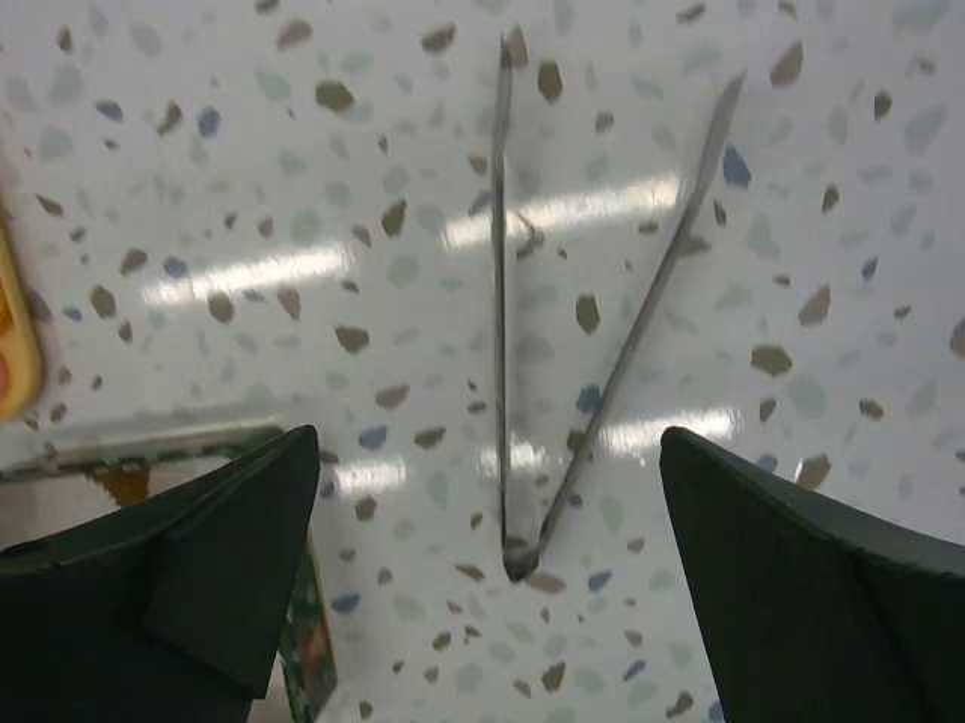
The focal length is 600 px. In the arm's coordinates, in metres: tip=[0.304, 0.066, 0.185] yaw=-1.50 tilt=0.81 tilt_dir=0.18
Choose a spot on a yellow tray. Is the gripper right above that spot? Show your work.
Yellow tray: at (18, 345)
Going straight down, the gripper lands at: (528, 379)
Offset right in the picture ≈ -0.296 m
Offset up in the picture ≈ 0.018 m
Picture right, in the arm's axes = (cos(yaw), sin(yaw)) = (cos(-1.50), sin(-1.50)) = (0.071, -0.997)
Picture up, in the arm's axes = (-sin(yaw), cos(yaw)) = (0.997, 0.071)
Move = offset right × picture right + offset up × picture up = -0.296 × (0.071, -0.997) + 0.018 × (0.997, 0.071) = (-0.003, 0.296) m
Goal = tip + move = (0.304, 0.066) + (-0.003, 0.296) = (0.301, 0.362) m
Distance to move = √((-0.003)² + 0.296²) = 0.296 m
Lined up (within 0.02 m)? 0.296 ≥ 0.02, so no
